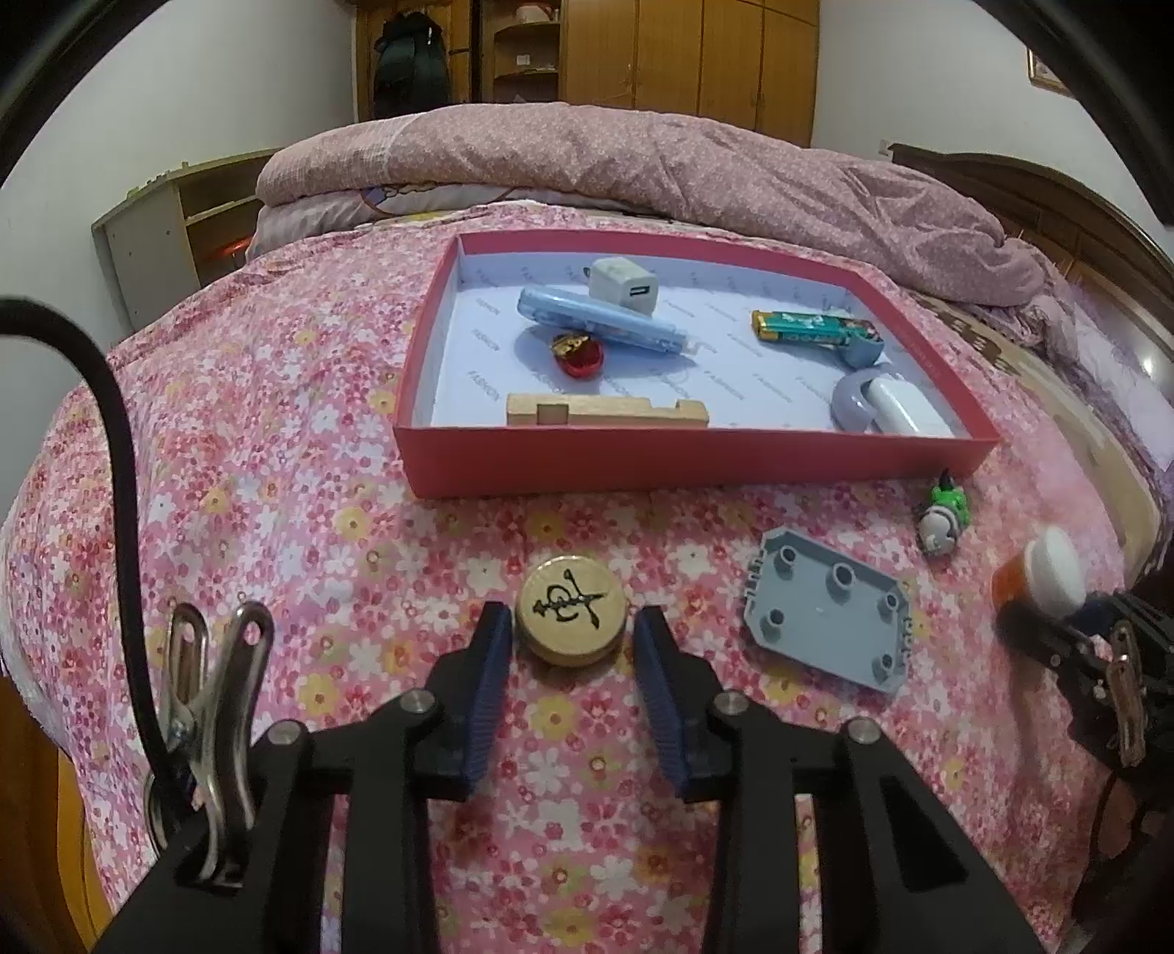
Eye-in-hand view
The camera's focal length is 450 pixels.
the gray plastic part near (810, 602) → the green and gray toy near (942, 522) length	8.0 centimetres.
